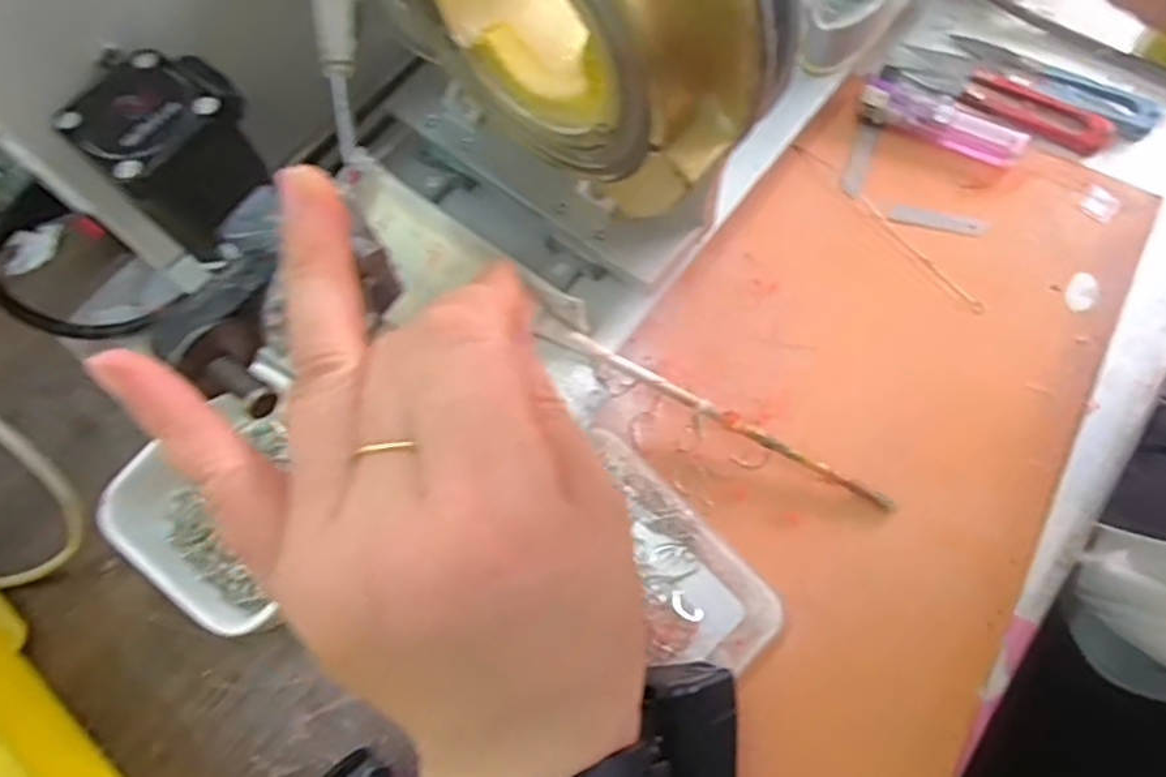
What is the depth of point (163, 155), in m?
0.241
